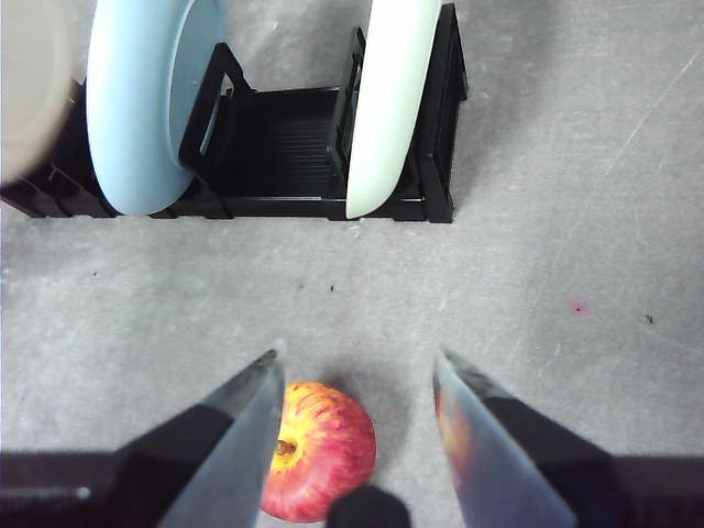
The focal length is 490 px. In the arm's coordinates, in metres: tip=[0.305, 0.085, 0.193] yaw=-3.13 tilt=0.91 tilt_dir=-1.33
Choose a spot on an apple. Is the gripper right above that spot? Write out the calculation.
Apple: pixel (323, 461)
Where the gripper would land: (442, 454)
Offset right in the image ~ -0.051 m
Offset up in the image ~ -0.009 m
Image right, in the arm's axes = (cos(yaw), sin(yaw)) = (cos(-3.13), sin(-3.13)) = (-1.000, -0.012)
Image up, in the arm's axes = (-sin(yaw), cos(yaw)) = (0.012, -1.000)
Move = offset right * image right + offset up * image up = -0.051 * (-1.000, -0.012) + (-0.009) * (0.012, -1.000) = (0.051, 0.010) m
New position = tip + move = (0.305, 0.085) + (0.051, 0.010) = (0.356, 0.095) m
Length of the move = sqrt(0.051**2 + 0.010**2) = 0.052 m
Lined up (within 0.02 m)? 0.052 >= 0.02, so no
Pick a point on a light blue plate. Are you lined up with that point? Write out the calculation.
Light blue plate: pixel (152, 46)
Where the gripper would land: (442, 454)
Offset right in the image ~ -0.121 m
Offset up in the image ~ 0.185 m
Image right, in the arm's axes = (cos(yaw), sin(yaw)) = (cos(-3.13), sin(-3.13)) = (-1.000, -0.012)
Image up, in the arm's axes = (-sin(yaw), cos(yaw)) = (0.012, -1.000)
Move = offset right * image right + offset up * image up = -0.121 * (-1.000, -0.012) + 0.185 * (0.012, -1.000) = (0.123, -0.184) m
New position = tip + move = (0.305, 0.085) + (0.123, -0.184) = (0.428, -0.099) m
Length of the move = sqrt(0.123**2 + (-0.184)**2) = 0.221 m
Lined up (within 0.02 m)? 0.221 >= 0.02, so no
